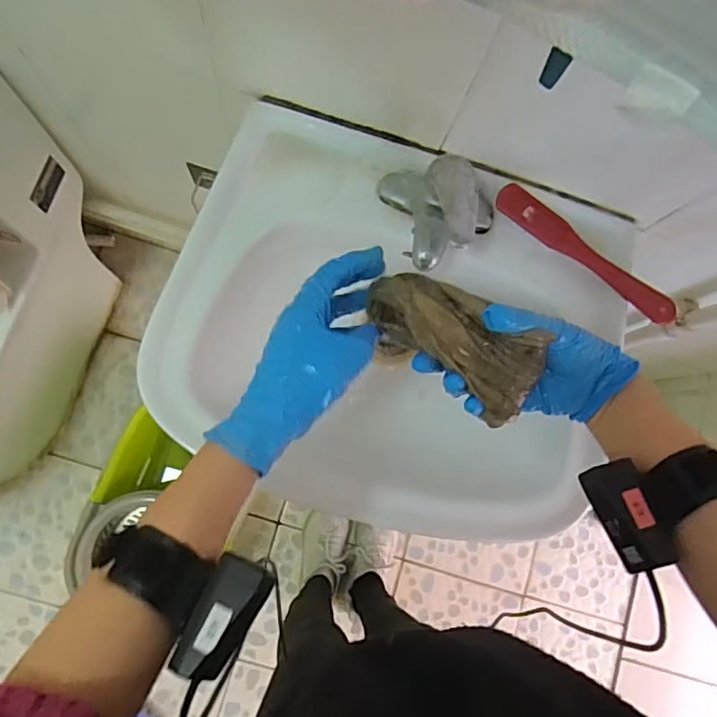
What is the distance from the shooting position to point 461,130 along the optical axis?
0.58 m

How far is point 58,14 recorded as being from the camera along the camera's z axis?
799 millimetres

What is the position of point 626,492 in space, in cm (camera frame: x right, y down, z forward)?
(17.3, 8.6, 36.8)

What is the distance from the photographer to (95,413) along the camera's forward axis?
123.0 centimetres

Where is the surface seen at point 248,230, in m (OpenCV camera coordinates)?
(-0.115, -0.134, 0.595)

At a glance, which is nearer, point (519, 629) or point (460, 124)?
point (460, 124)

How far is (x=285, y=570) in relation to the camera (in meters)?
1.23

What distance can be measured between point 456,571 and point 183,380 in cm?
91.5

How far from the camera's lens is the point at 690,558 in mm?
363

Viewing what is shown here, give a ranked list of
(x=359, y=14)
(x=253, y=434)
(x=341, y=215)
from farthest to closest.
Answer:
(x=341, y=215) > (x=359, y=14) > (x=253, y=434)

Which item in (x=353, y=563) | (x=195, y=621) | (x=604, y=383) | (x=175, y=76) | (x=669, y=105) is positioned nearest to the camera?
(x=669, y=105)

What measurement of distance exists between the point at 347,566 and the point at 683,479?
37.21 inches

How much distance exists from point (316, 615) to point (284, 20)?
2.979ft

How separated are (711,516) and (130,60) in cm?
96.1

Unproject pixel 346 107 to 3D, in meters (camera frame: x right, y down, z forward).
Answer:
(-0.012, -0.260, 0.592)

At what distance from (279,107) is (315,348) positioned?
338 mm

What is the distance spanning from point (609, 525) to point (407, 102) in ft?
1.44

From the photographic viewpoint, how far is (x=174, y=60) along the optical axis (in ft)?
2.99

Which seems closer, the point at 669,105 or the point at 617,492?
the point at 669,105

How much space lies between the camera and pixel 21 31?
781 mm

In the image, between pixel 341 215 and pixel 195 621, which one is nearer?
pixel 195 621

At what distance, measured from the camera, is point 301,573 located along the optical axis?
1.23m

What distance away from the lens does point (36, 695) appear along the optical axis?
0.897 ft
